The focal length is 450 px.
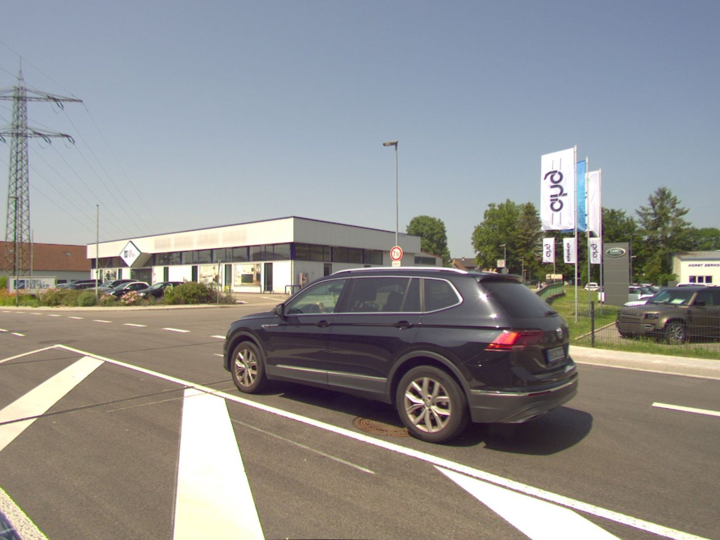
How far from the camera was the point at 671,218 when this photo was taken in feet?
259

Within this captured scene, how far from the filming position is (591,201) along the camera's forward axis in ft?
86.0

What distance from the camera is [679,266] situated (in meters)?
75.7

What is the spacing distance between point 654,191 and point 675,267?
13.2 meters

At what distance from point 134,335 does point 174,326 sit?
2.66 metres

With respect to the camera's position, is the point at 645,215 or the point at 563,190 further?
the point at 645,215

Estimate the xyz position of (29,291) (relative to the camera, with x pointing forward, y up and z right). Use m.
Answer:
(32.38, -1.62, -25.26)

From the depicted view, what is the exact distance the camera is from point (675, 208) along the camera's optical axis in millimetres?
79547

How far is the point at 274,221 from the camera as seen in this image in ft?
128

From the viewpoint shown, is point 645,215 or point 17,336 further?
point 645,215

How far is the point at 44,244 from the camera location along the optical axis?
74.9 metres

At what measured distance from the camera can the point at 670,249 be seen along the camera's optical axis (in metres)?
78.3

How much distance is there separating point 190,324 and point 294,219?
23.2m

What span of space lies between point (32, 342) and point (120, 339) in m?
1.90

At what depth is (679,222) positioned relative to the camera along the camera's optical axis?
7732 cm

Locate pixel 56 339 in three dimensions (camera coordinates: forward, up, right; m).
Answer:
(10.66, -1.68, -7.59)

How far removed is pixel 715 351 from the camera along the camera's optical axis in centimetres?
317

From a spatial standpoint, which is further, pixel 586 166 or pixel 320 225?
pixel 320 225

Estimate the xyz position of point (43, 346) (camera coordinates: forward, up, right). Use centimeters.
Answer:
(939, -164, -699)

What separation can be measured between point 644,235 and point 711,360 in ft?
288

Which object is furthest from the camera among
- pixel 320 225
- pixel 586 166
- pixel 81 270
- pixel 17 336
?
pixel 81 270

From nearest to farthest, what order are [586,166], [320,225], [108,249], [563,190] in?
[563,190]
[586,166]
[320,225]
[108,249]

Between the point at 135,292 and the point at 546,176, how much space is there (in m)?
24.4
